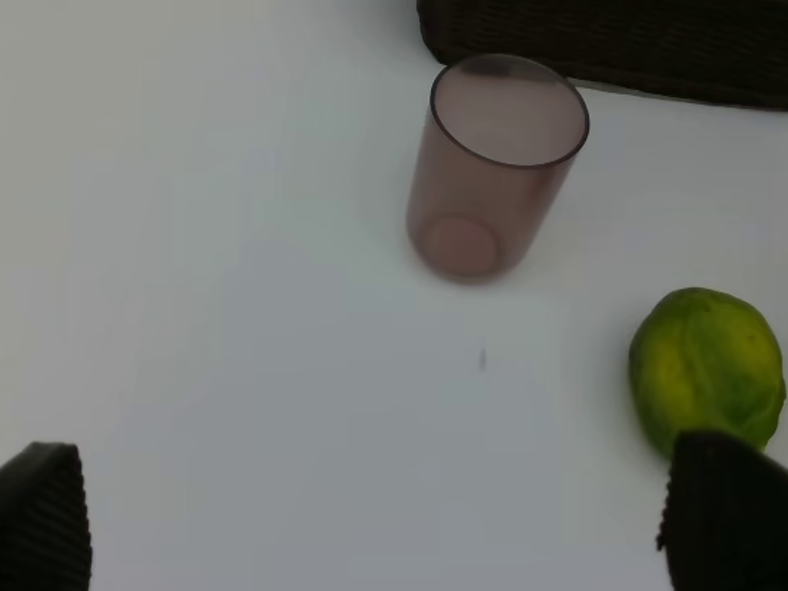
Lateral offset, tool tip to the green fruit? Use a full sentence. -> Seen from the wrist camera, the green fruit is offset from the fingertips by 141 mm to the right.
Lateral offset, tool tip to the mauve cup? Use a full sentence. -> Seen from the wrist camera, the mauve cup is offset from the fingertips by 68 mm to the right.
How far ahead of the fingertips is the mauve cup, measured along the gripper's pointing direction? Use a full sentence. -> In the pointing direction, the distance still to close between the jaws and the mauve cup is 292 mm.
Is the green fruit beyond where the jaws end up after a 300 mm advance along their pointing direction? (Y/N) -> N
